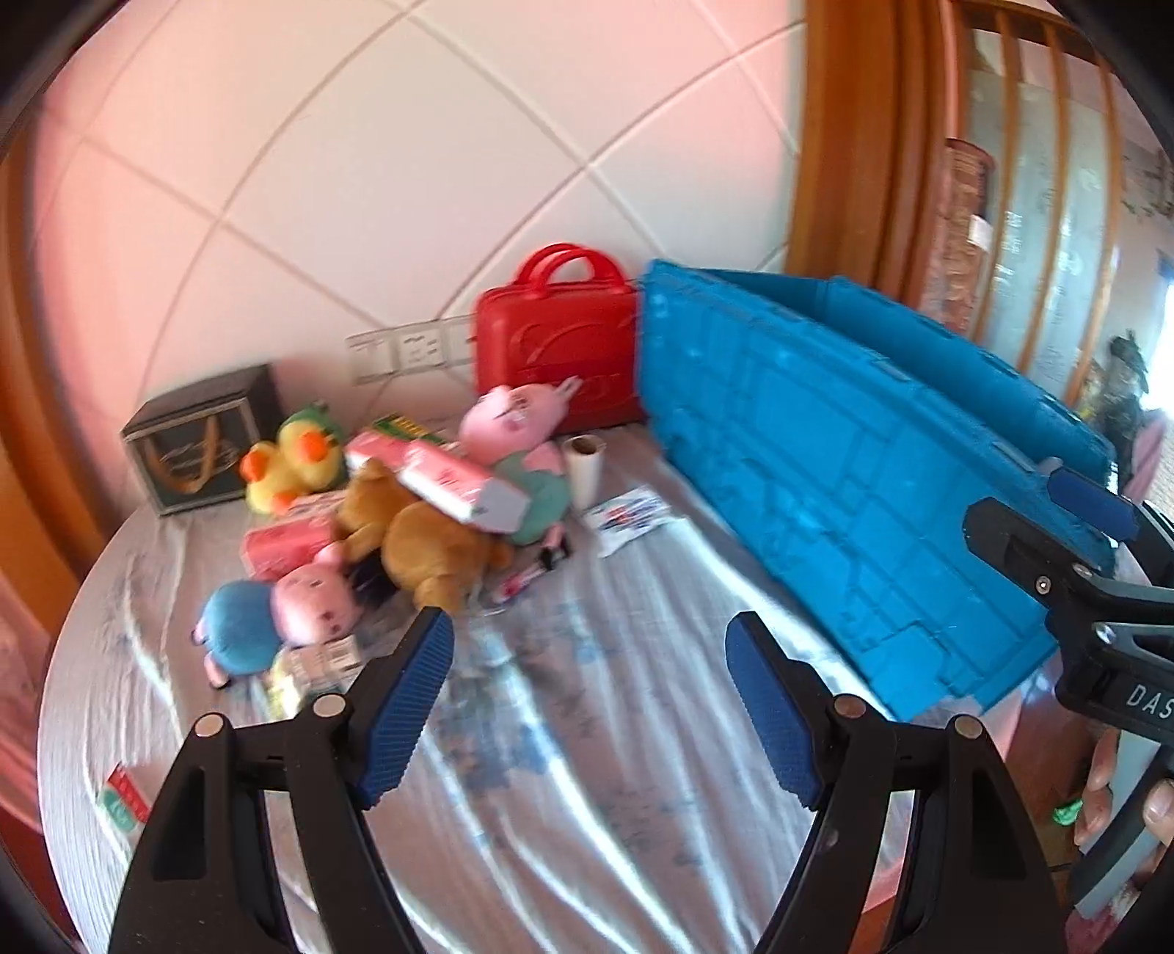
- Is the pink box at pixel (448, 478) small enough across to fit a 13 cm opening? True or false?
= True.
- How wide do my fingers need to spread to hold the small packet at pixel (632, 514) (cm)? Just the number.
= 5.9
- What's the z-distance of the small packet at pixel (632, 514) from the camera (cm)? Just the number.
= 54.6
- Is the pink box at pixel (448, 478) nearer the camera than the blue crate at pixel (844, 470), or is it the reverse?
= blue crate
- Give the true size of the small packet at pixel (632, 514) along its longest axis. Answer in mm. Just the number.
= 95
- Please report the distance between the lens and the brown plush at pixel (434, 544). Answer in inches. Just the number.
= 15.8
